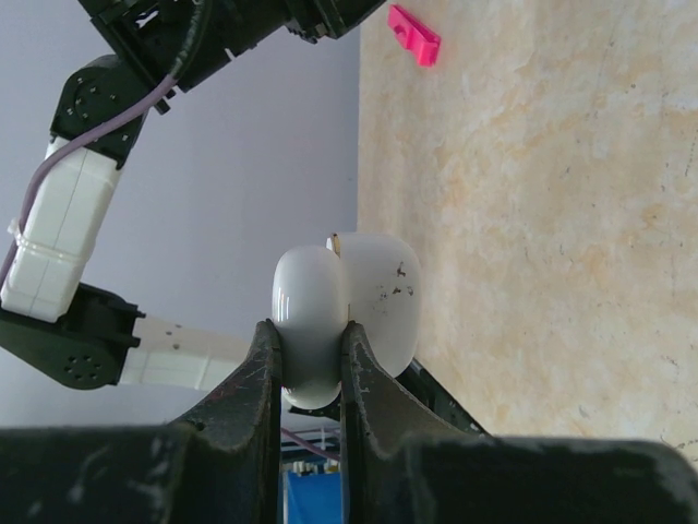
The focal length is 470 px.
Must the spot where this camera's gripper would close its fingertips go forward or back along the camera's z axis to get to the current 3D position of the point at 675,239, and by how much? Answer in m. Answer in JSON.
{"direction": "forward", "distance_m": 0.092}

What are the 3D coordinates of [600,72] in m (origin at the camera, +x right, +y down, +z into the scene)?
(0.149, -0.112, 0.284)

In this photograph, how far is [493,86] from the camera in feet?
1.295

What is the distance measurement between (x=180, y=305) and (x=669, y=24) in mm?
779

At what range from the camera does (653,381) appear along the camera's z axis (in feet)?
0.840

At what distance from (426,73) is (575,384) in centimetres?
35.9

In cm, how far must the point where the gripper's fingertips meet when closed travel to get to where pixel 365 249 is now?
3.3

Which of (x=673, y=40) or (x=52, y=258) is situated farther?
(x=52, y=258)

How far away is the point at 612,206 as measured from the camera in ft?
0.915

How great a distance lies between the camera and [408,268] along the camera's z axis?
16.4 centimetres

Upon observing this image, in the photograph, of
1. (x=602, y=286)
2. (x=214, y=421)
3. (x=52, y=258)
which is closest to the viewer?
(x=214, y=421)

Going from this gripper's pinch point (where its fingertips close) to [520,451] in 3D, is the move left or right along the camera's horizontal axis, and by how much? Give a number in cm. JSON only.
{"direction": "right", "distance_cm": 2.2}

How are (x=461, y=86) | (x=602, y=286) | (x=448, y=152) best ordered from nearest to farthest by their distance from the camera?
(x=602, y=286)
(x=461, y=86)
(x=448, y=152)

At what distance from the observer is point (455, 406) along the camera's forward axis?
479 millimetres

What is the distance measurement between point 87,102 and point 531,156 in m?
0.329

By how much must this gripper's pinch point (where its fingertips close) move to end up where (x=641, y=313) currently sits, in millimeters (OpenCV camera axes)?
(169, 7, 113)

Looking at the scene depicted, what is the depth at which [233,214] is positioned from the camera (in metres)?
0.824

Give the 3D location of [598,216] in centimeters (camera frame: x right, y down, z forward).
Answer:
(15.1, -2.7, 29.0)

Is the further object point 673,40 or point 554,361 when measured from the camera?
point 554,361

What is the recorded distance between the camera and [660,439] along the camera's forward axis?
25.2 cm

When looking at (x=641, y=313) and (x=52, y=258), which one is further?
(x=52, y=258)

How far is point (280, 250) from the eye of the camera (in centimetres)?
85.9

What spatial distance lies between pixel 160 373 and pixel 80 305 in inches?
4.29

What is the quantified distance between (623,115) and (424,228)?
287 mm

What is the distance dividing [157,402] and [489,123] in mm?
757

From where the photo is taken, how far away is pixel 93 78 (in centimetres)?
33.5

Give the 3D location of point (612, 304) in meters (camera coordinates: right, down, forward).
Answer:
(0.155, 0.025, 0.281)
